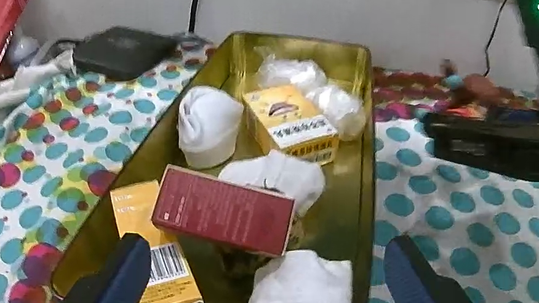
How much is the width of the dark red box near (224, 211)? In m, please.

0.027

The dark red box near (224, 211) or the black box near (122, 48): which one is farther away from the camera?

black box

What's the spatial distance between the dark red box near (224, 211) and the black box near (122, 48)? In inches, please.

14.3

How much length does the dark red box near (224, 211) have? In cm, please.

6.2

